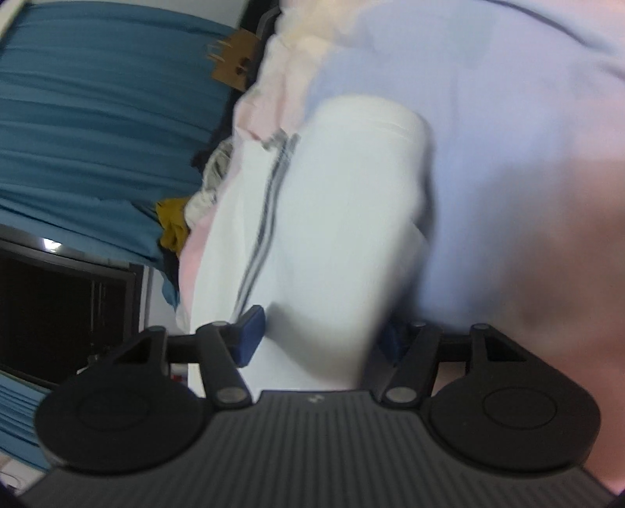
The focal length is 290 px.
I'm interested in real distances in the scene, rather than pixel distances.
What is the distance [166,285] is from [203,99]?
1.067m

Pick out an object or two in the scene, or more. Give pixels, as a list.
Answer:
- pastel bedspread (508, 117)

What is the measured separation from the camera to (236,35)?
114.4 centimetres

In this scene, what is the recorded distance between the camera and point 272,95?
36.0 centimetres

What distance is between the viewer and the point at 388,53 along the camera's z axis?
0.583ft

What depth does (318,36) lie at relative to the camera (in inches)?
10.22

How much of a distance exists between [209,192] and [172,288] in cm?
58.2

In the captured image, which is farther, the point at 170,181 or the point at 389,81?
the point at 170,181

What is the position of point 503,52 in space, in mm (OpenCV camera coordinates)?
(94, -98, 101)

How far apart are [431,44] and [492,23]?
0.151ft

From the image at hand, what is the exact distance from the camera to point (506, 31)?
9.8 centimetres

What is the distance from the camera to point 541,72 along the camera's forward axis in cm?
8.5

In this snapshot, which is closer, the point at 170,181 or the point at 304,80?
the point at 304,80

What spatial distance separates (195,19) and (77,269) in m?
1.751

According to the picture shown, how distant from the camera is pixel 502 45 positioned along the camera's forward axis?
102 mm

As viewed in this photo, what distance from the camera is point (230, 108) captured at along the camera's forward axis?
4.783 feet

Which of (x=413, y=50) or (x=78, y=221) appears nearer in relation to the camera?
(x=413, y=50)

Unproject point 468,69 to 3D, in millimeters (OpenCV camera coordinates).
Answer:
(81, -95, 121)
